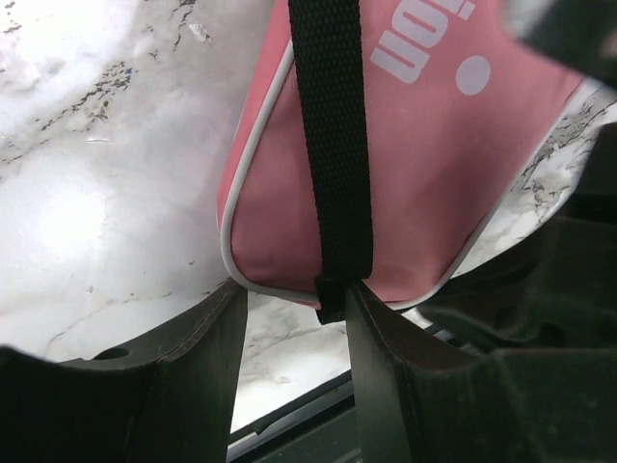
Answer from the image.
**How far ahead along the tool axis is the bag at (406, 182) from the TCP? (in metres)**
0.010 metres.

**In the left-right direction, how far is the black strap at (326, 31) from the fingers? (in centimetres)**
Should be 1.0 centimetres to the right.

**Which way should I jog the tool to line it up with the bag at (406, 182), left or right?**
The bag at (406, 182)? right.

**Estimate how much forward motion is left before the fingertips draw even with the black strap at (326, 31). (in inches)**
0.9 inches more.

